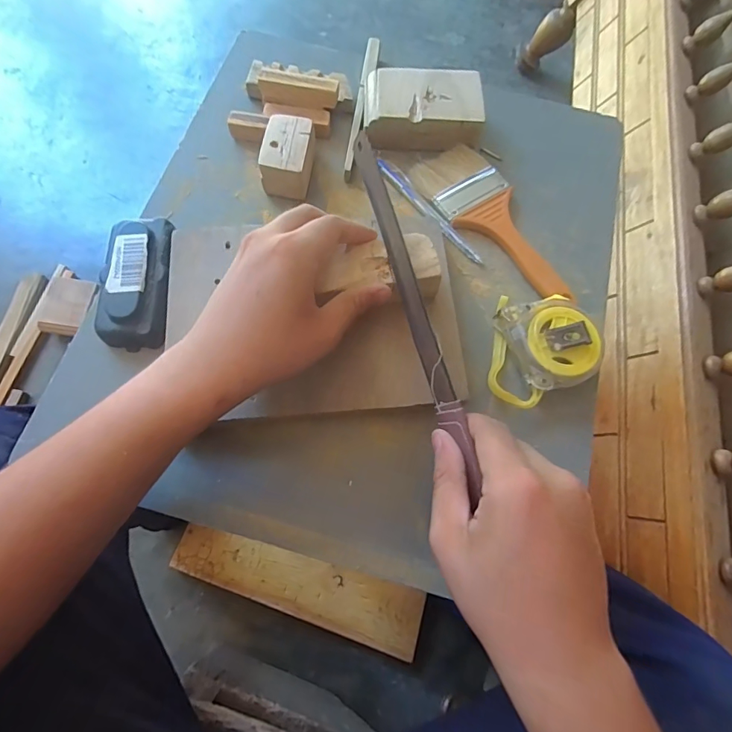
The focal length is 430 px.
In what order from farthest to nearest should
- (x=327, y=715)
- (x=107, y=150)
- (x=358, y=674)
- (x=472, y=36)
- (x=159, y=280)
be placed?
(x=472, y=36)
(x=107, y=150)
(x=358, y=674)
(x=327, y=715)
(x=159, y=280)

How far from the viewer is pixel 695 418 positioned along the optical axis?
48.4 centimetres

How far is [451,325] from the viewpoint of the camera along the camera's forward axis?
333 mm

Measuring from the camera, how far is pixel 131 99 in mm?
1013

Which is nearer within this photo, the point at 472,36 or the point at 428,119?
the point at 428,119

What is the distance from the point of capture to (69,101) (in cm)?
101.9

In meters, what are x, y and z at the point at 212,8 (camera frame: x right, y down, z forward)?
(-0.394, -0.915, 1.110)

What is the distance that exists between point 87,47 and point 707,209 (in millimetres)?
1391

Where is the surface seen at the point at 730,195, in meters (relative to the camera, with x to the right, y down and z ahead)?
(0.457, -0.214, 0.545)

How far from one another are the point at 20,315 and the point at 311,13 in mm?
1025

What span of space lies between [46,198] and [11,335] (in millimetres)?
335

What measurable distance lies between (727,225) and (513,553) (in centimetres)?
73.4

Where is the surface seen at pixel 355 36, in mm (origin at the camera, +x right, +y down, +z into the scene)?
(-28, -867, 1143)

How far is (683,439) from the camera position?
479 millimetres

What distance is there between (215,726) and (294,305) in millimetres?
493

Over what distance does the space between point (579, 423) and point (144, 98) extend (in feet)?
3.826

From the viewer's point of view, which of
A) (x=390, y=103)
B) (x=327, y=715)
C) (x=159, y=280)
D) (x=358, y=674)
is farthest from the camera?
(x=358, y=674)

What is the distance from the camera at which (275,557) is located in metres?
0.711

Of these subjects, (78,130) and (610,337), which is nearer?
(610,337)

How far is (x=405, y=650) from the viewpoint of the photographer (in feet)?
2.228

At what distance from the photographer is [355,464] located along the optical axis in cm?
31.2

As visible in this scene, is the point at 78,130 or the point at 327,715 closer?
the point at 327,715

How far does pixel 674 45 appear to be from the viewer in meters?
0.679
